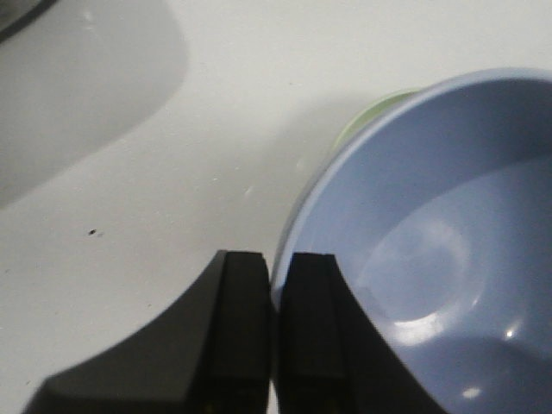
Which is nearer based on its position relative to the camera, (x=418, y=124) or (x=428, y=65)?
(x=418, y=124)

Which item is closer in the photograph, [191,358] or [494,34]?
[191,358]

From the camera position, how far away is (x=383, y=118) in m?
0.121

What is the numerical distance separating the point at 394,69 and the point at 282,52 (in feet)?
0.287

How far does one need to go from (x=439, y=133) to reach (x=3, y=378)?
311mm

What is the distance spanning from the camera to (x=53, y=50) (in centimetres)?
29.9

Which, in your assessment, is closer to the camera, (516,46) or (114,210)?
(114,210)

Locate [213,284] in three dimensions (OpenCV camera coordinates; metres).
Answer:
(-0.014, 0.022, 0.096)

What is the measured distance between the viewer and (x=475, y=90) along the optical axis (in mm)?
122

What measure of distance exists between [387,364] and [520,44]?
35.1 centimetres

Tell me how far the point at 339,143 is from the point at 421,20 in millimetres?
124

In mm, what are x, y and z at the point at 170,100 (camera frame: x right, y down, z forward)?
(-77, -63, 307)

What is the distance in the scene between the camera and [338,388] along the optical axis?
72 mm

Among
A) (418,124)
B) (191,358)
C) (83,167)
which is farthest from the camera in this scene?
(83,167)

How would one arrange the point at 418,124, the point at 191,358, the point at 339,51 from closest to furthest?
1. the point at 191,358
2. the point at 418,124
3. the point at 339,51

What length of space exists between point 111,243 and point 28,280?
0.058m

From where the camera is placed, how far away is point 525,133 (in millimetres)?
141

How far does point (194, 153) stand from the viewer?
1.010 ft

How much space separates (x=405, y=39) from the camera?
1.082 ft

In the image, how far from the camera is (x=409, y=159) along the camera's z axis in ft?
0.466

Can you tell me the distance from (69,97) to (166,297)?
0.156 meters

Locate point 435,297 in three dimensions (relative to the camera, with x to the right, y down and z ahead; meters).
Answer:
(0.062, 0.043, 0.164)

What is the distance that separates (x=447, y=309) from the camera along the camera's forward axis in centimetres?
16.5
